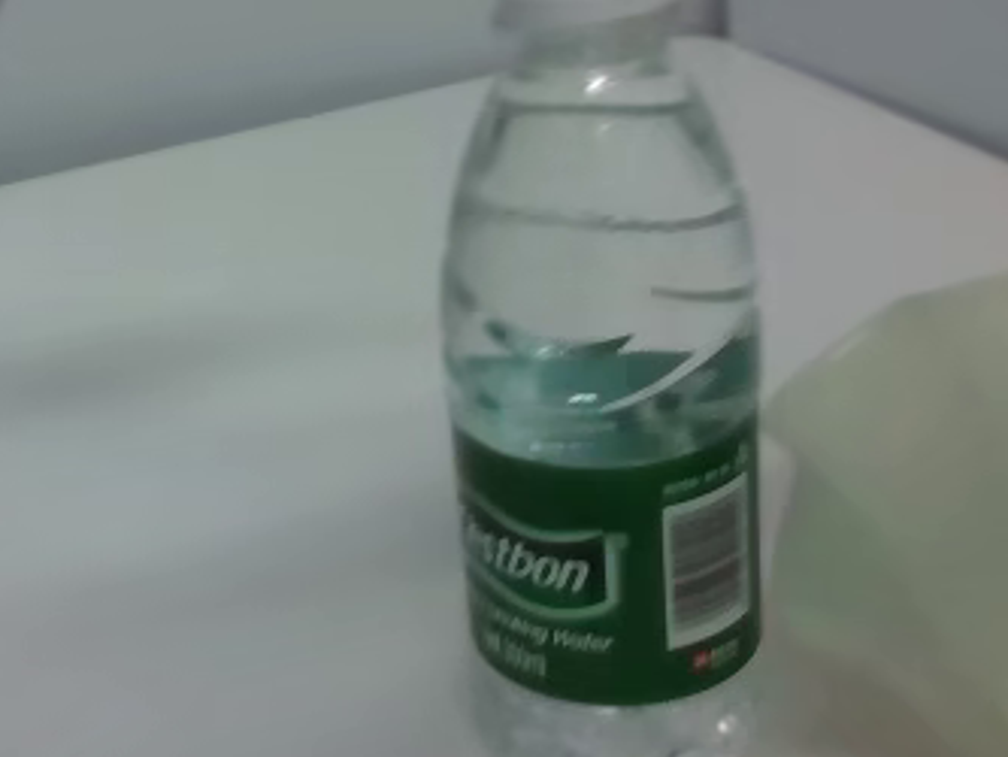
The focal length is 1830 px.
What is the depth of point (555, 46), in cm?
32.1
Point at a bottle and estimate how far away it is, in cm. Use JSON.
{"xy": [600, 301], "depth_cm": 32.6}
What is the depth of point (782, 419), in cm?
39.0
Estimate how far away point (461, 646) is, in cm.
42.4
